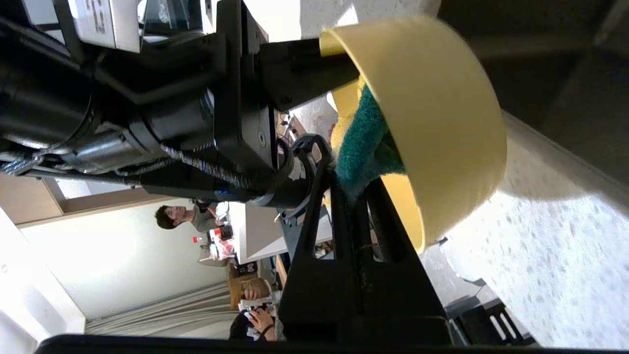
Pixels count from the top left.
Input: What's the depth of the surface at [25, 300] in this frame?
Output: around 304.7 cm
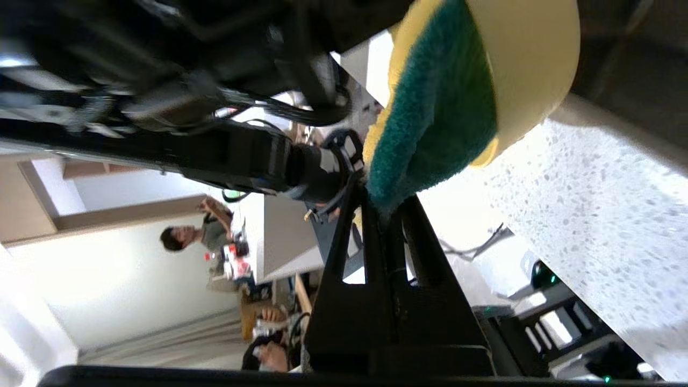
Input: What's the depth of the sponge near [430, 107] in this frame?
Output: around 10.2 cm
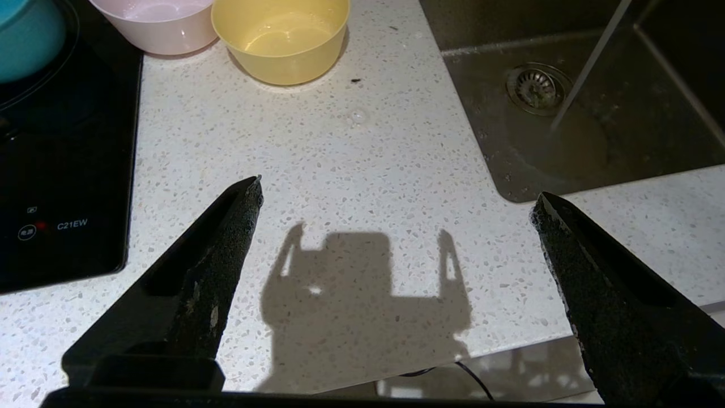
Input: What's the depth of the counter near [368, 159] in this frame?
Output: around 31.6 cm
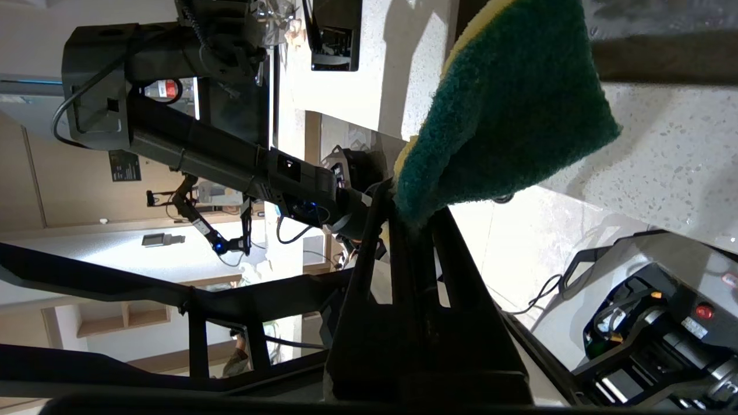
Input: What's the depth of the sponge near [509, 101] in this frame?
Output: around 10.9 cm
